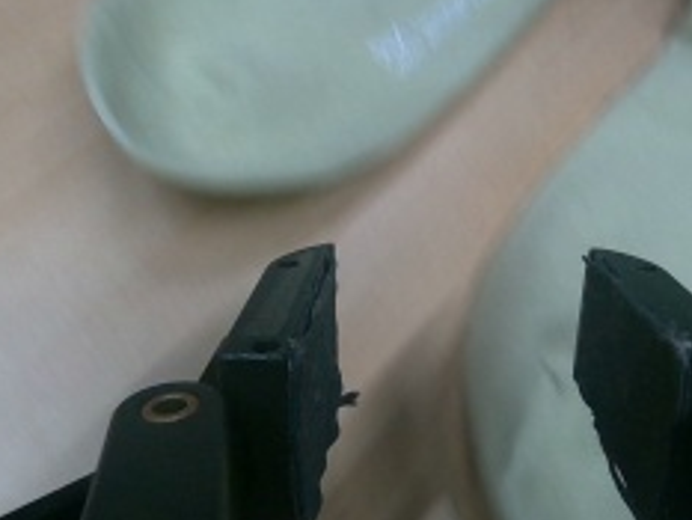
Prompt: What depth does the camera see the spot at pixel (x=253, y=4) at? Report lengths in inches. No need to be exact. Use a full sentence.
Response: Along the camera's viewing axis, the spot at pixel (x=253, y=4) is 6 inches out.

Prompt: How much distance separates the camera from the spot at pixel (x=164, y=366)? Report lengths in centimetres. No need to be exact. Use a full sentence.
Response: The estimated depth of the spot at pixel (x=164, y=366) from the camera is 13 centimetres.

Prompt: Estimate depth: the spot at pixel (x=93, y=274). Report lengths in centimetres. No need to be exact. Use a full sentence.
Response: Along the camera's viewing axis, the spot at pixel (x=93, y=274) is 13 centimetres out.

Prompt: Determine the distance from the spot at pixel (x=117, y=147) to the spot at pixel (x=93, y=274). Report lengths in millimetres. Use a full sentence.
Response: A straight line from the spot at pixel (x=117, y=147) to the spot at pixel (x=93, y=274) would be 30 millimetres long.

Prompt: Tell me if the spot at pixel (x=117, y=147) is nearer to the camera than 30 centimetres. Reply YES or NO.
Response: YES

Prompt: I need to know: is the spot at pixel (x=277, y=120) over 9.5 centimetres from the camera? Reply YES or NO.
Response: YES

